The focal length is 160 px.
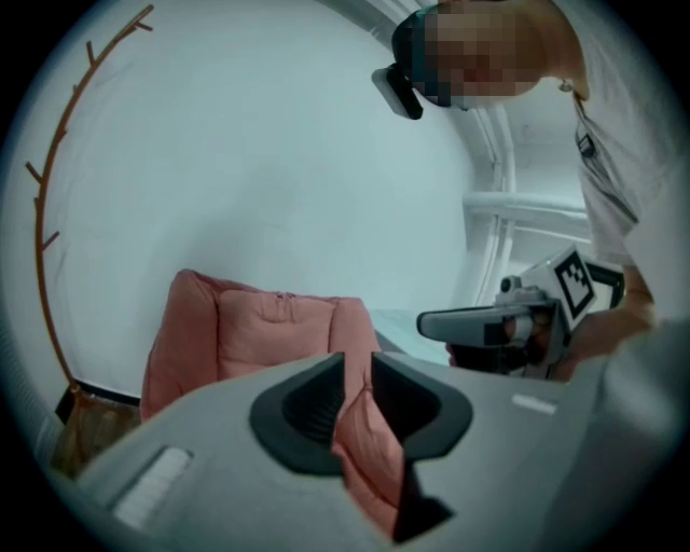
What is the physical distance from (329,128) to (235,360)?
3.288 ft

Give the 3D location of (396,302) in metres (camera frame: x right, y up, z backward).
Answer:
(0.351, -0.194, -1.197)

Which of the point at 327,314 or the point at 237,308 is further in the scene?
the point at 327,314

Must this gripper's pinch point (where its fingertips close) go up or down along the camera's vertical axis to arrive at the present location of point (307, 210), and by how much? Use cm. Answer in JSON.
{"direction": "up", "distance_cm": 34.8}

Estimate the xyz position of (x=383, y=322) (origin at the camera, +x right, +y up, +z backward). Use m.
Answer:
(0.188, -0.260, -0.887)

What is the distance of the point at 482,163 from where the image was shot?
1659 millimetres

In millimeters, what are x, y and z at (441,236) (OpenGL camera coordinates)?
(864, 381, -1395)

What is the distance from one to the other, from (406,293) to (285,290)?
936 millimetres

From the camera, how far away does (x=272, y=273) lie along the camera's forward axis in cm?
65.6

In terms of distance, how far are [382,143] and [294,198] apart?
648mm

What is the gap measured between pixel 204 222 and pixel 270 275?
0.332 m

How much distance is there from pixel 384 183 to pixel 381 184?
29 mm

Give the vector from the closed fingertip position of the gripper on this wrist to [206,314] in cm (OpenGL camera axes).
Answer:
(-38.3, -4.4, -22.9)

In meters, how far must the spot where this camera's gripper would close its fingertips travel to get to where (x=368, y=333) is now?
0.487

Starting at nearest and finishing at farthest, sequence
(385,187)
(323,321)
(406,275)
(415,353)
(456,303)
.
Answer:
1. (323,321)
2. (415,353)
3. (385,187)
4. (406,275)
5. (456,303)

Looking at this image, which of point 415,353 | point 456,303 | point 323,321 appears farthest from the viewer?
point 456,303

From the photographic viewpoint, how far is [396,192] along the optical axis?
94.8 cm

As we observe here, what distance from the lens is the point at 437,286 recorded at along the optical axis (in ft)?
5.118

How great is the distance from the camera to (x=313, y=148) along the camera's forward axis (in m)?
0.612

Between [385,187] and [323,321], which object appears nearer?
[323,321]

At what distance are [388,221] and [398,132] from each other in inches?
24.92

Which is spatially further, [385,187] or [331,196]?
[385,187]

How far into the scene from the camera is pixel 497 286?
146.3 cm

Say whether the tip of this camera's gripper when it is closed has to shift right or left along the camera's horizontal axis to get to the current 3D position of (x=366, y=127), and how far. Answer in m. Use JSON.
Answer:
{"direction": "right", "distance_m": 0.082}

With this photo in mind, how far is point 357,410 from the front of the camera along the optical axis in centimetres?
42.0

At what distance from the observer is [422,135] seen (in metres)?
0.967

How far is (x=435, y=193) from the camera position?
1198 mm
